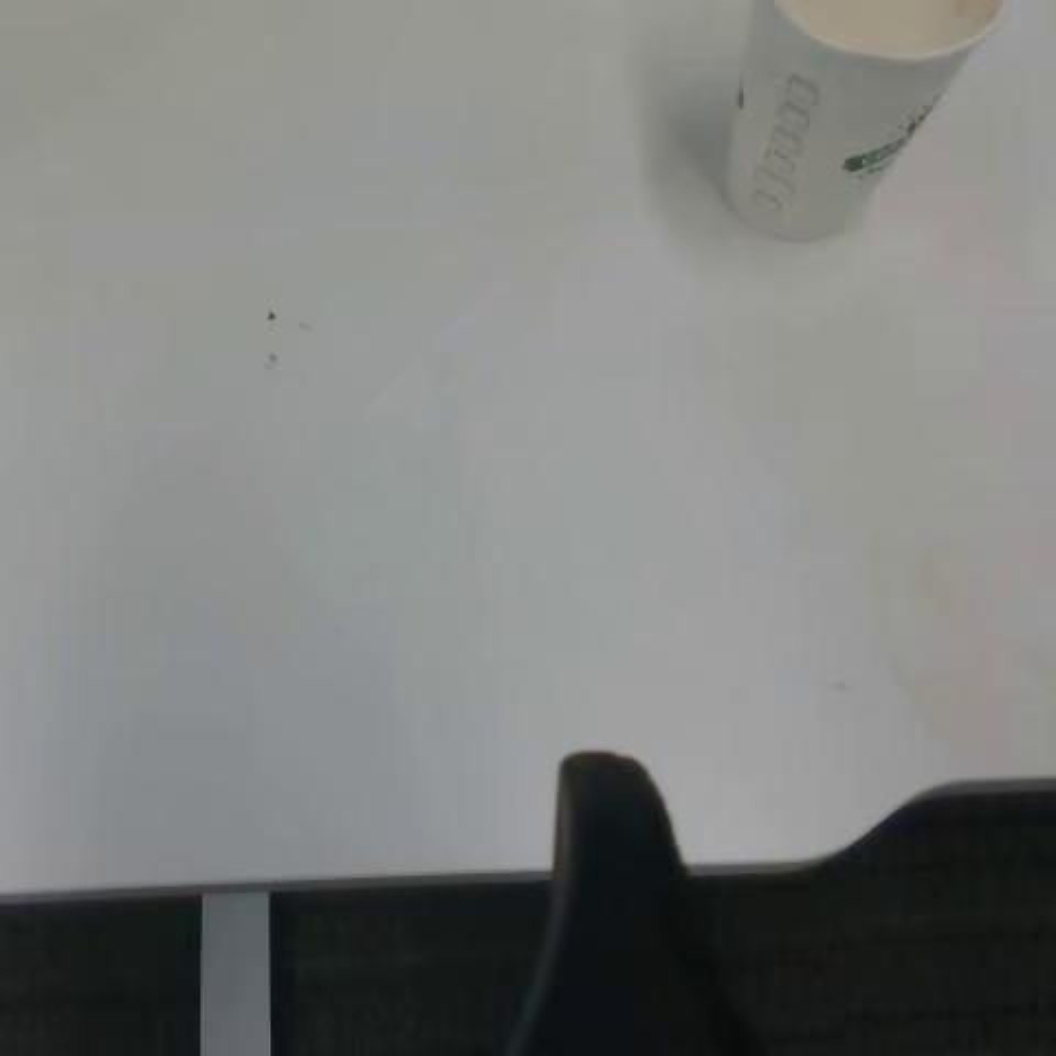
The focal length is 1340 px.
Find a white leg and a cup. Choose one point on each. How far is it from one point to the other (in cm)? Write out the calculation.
White leg: pixel (236, 1010), depth ~ 127.6 cm
Cup: pixel (832, 104), depth ~ 48.7 cm
Gap in the image plane ~ 66.4 cm
Depth gap = 127.6 - 48.7 = 78.9 cm
Distance = sqrt(gap in the image plane**2 + depth gap**2) = sqrt(66.4**2 + 78.9**2) = 103.1 cm
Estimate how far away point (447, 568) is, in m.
0.518
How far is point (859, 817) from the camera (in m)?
0.473
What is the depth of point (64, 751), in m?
0.493
